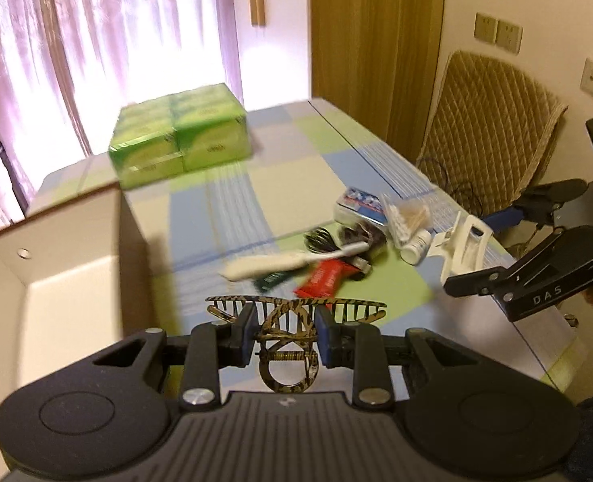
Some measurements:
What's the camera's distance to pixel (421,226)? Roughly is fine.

About 380 millimeters

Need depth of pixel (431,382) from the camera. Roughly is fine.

About 61 millimeters

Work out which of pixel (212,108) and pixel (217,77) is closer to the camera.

Pixel (212,108)

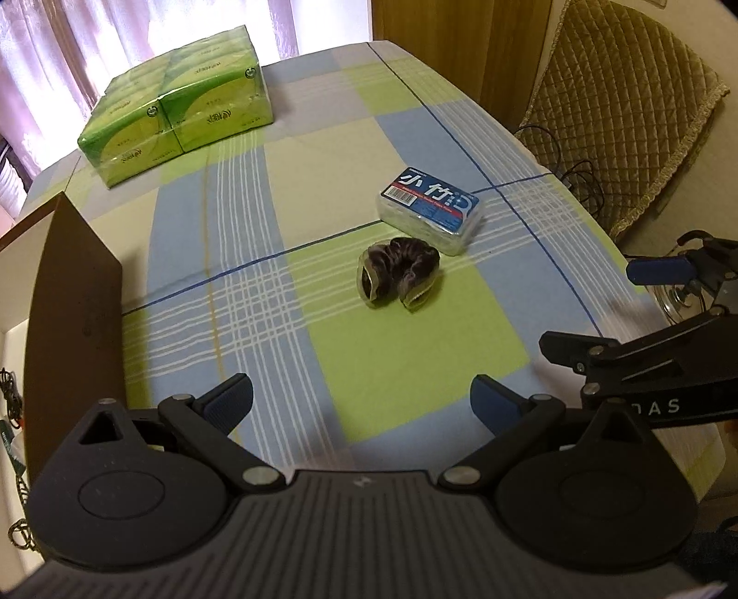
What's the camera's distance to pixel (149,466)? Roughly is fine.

About 55 millimeters

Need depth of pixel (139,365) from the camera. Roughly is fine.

About 244 millimeters

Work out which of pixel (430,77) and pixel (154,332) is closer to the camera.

Pixel (154,332)

